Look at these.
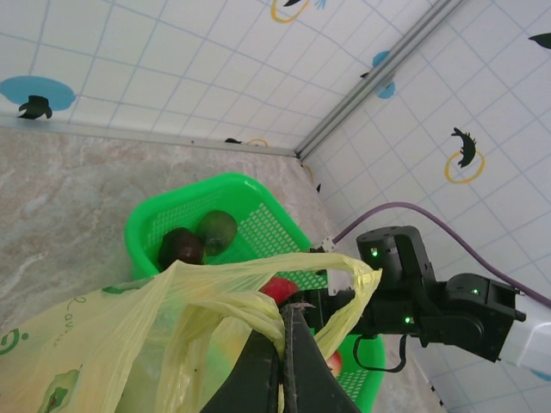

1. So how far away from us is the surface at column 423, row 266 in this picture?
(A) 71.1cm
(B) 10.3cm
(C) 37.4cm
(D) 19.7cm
C
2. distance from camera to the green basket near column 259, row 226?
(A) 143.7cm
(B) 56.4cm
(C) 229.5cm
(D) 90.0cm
B
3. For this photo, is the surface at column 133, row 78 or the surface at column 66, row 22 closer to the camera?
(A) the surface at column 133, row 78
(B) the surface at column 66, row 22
B
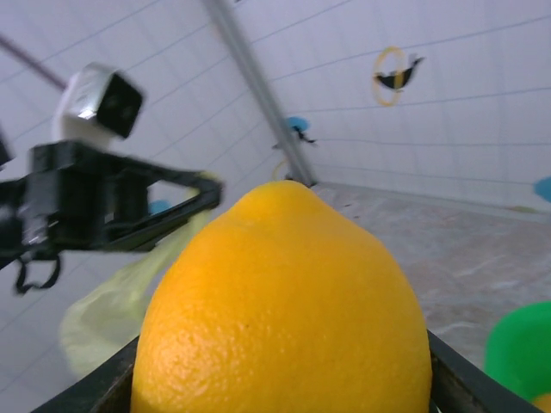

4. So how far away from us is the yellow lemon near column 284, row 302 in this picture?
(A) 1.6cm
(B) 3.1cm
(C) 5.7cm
C
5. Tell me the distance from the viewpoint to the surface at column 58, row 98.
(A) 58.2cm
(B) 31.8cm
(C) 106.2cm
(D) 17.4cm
A
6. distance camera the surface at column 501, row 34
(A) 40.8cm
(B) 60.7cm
A
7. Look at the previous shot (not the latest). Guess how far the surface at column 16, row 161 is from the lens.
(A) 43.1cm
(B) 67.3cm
A
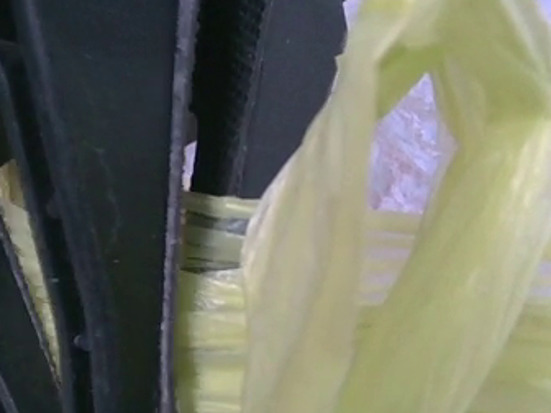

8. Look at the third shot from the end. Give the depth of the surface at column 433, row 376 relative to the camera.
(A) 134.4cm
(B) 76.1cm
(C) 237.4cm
B
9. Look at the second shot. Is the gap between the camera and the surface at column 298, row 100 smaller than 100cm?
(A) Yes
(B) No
A
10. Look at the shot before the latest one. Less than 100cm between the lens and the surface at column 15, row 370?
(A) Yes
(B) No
A
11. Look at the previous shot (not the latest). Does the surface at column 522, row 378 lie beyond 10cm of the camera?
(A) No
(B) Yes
B
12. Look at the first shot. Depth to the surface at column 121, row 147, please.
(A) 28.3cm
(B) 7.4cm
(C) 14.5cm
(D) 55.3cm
D
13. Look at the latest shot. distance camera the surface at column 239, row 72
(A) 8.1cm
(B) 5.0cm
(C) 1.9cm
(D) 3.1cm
A
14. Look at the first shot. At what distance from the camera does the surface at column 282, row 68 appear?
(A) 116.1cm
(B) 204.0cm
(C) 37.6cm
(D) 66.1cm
D
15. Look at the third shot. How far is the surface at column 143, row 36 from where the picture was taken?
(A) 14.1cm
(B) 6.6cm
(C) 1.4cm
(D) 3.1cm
B
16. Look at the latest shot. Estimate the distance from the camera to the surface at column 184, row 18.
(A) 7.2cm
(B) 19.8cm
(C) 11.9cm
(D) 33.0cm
A
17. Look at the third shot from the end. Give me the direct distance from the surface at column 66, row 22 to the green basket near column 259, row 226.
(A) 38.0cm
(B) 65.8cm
A
